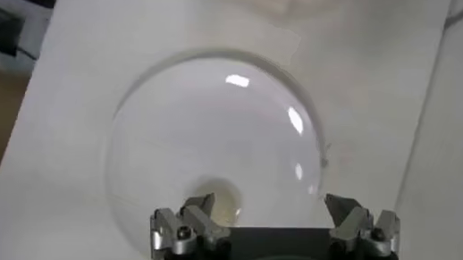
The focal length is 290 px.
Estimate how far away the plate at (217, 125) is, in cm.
41.5
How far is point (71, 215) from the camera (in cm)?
39.6
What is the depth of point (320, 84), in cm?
45.5
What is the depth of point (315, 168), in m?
0.442
